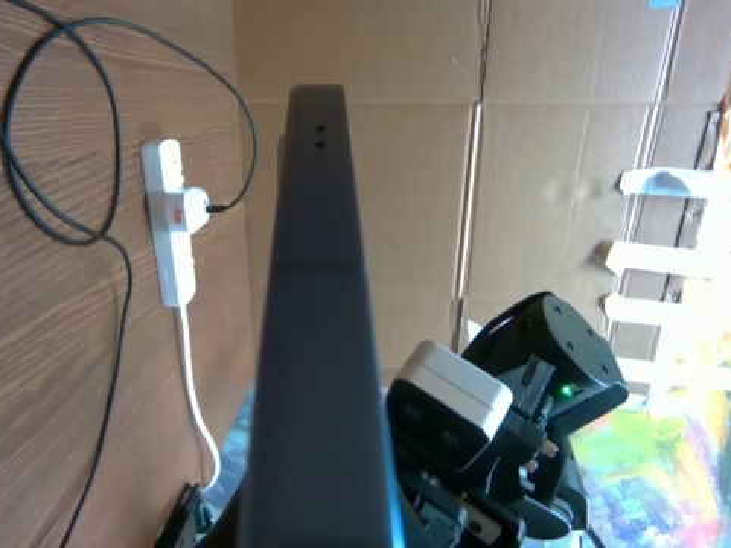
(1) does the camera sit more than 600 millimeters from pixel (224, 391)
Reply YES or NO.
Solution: YES.
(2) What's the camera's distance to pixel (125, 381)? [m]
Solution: 0.521
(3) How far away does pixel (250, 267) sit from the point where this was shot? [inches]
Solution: 39.7
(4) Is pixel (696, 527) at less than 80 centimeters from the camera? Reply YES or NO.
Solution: NO.
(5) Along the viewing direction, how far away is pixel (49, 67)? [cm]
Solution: 38.6
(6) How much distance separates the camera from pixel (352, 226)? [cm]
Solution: 10.4
